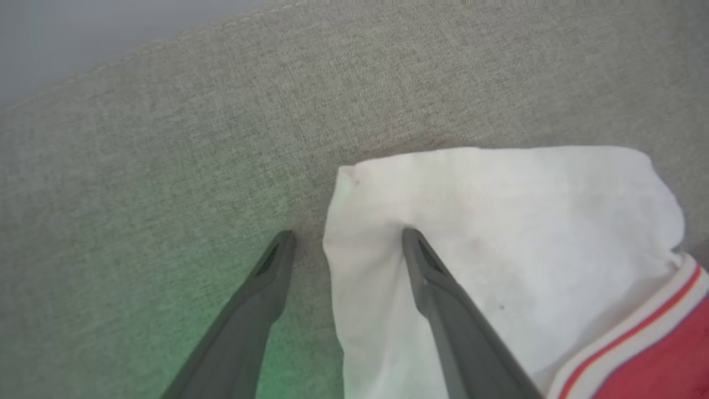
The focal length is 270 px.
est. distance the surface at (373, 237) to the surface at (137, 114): 9.8 cm.
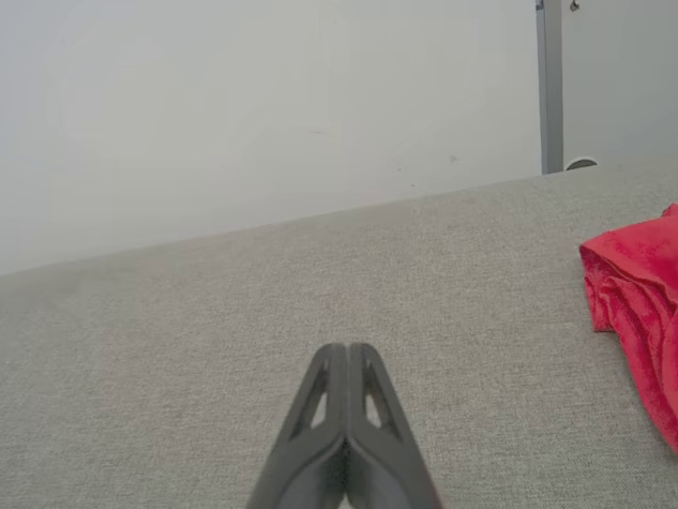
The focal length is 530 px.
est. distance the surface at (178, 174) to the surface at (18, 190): 22.6 cm.
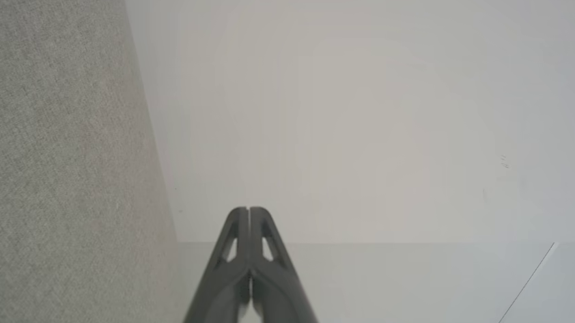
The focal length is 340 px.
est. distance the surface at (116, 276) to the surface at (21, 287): 11.5 cm.
